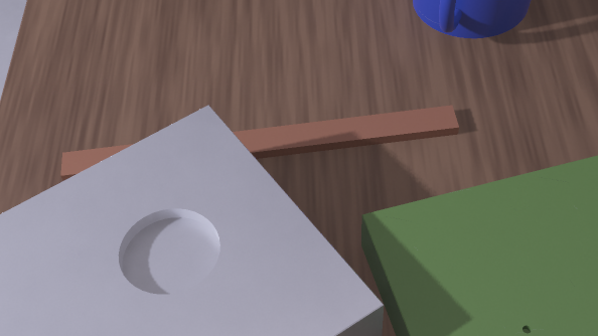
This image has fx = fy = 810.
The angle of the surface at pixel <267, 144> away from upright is 90°.
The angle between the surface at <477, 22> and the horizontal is 87°.
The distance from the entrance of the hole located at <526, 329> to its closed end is 0.4 cm.
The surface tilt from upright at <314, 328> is 90°.
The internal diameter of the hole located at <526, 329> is 0.4 cm.
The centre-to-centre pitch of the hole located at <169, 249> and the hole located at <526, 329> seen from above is 18.3 cm.
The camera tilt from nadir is 39°.
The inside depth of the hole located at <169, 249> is 0.8 cm.
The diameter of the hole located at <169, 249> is 5.3 cm.
